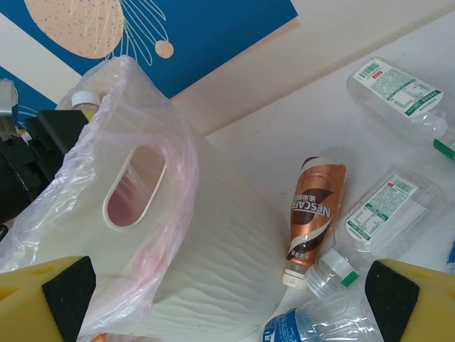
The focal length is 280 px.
If this image were mirrored top-to-bottom, would the white cap at pixel x=79, y=97 then be to the right or left of the brown bottle at pixel x=316, y=202?
left

In standard pixel coordinates, does the brown bottle at pixel x=316, y=202 have a larger x-coordinate than the thin plastic liner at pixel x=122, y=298?
yes

Suppose one were moved onto the camera's line of sight to the other, both keeping their distances. Which of the thin plastic liner or the white cap at pixel x=79, y=97 would be blocked?
the white cap

If the camera faces along -z, as in OpenGL, which would have the smaller z coordinate, the thin plastic liner or the brown bottle at pixel x=316, y=202?
the brown bottle

Counting pixel columns from the left edge, does the thin plastic liner come before the middle column?
yes

